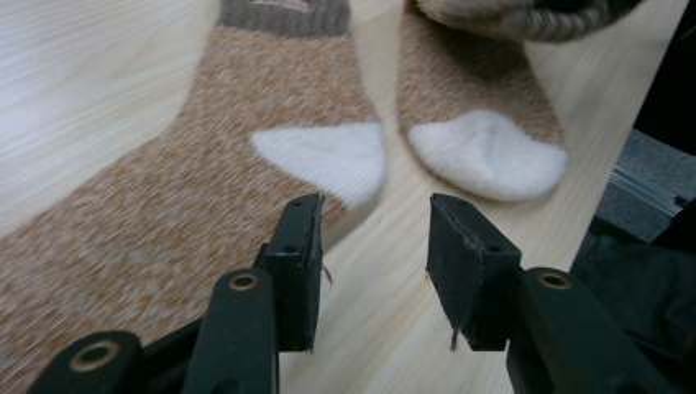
What depth does the camera see point 576,104 at?
Answer:
247 mm
i need the depth for point 581,43
Answer:
299 mm
From where the camera stands, is point 245,92 or point 215,296 closer?
Answer:
Point 215,296
From point 581,43, how far is point 215,296?
Answer:
355 mm
In the actual world, point 130,337 is how far from point 529,251?
Answer:
167 mm
What is the depth value of point 130,337?
Answer:
57 mm
